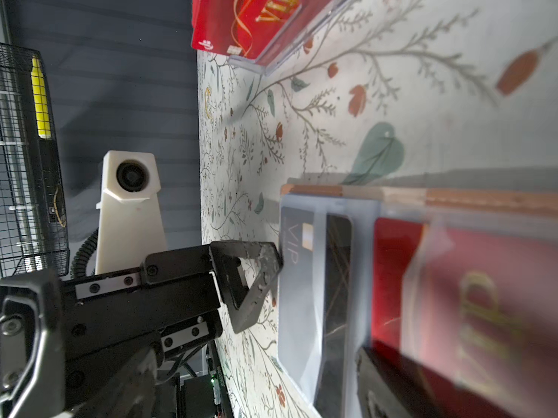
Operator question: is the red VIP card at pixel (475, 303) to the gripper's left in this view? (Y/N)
N
